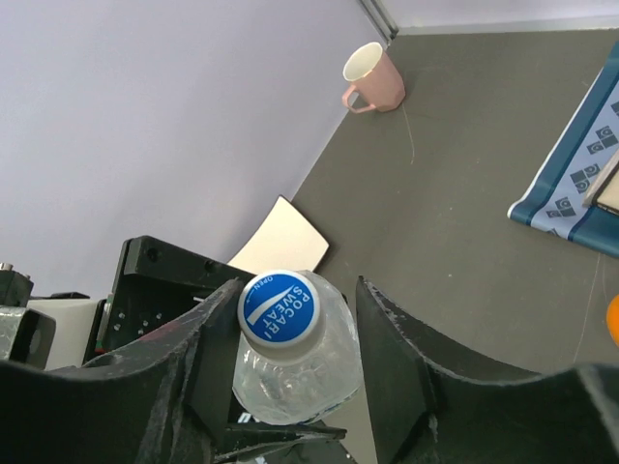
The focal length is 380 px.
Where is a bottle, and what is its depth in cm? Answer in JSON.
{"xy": [314, 372], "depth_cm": 15.8}
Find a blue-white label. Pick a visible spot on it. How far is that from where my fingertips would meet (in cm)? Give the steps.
Where the fingertips would meet: at (299, 286), depth ~ 14.9 cm
Blue-white label: at (278, 304), depth ~ 13.1 cm
Ahead = object depth - fingertip depth = 13.1 - 14.9 = -1.8 cm
Right of the fingertips ~ -0.7 cm
Down from the fingertips ~ 0.4 cm
Total distance = sqrt(ahead**2 + right**2 + down**2) = sqrt((-1.8)**2 + (-0.7)**2 + 0.4**2) = 2.0 cm
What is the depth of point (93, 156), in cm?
64.0
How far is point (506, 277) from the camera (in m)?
0.48
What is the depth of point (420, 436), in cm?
6.8
